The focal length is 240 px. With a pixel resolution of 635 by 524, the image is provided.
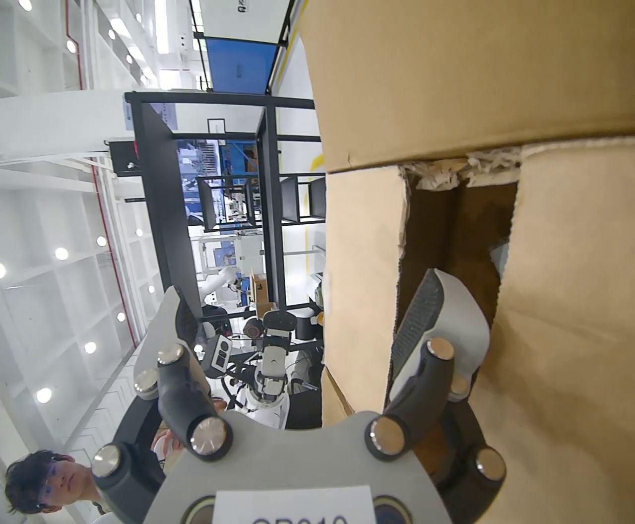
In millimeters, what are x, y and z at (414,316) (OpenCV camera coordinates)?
(38, 24, 91)

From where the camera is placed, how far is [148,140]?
607 millimetres

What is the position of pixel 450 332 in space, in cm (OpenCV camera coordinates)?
(4.5, 2.6, 7.8)

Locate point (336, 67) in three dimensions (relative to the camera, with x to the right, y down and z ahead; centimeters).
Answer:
(1.4, -11.4, 14.3)

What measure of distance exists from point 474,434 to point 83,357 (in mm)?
5015

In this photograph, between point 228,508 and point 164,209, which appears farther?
point 164,209

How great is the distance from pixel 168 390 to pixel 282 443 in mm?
36

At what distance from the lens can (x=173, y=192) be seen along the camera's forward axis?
0.787m

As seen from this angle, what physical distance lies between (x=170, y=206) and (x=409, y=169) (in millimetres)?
817

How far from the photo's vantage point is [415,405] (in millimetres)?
63

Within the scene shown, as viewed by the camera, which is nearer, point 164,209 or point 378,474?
point 378,474

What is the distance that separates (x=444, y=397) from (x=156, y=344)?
9.4cm

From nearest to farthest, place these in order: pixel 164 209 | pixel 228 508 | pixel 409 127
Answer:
pixel 228 508
pixel 409 127
pixel 164 209

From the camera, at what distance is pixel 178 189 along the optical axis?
2.771 ft

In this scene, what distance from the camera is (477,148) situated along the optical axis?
0.248 ft

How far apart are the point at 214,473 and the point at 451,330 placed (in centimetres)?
7.6

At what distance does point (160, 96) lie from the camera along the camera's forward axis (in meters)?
0.527

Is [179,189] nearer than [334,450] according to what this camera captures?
No

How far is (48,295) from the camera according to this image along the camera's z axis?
2.916 metres

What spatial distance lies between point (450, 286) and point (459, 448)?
0.050m

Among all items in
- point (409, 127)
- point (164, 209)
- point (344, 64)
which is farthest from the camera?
point (164, 209)

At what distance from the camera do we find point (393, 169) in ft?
0.414

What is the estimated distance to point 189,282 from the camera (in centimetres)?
84.4
